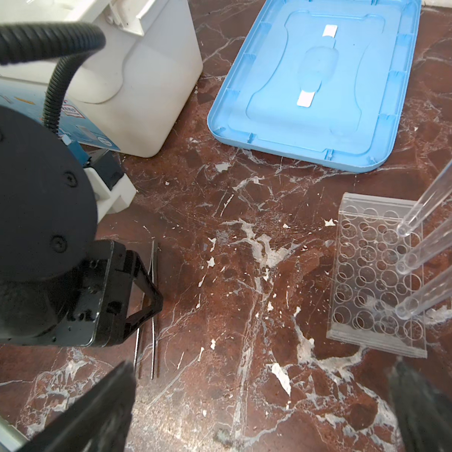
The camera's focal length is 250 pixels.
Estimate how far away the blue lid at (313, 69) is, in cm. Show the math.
True size ≈ 25.1 cm
Opposite edges: (238, 53), (405, 90)
Size in pixels = √((405 − 238)² + (90 − 53)²) = 171 px
Depth = focal length × true size / size in pixels = 250 × 25.1 / 171 = 36.7 cm
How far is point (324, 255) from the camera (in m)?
0.279
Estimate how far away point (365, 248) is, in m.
0.270
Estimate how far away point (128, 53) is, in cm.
26.2
